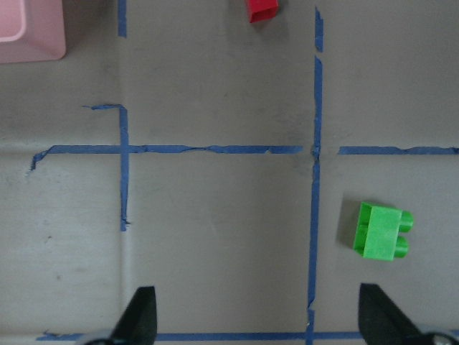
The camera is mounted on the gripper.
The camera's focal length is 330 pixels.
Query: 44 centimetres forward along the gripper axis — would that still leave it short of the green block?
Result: No
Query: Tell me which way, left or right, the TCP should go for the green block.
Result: Right
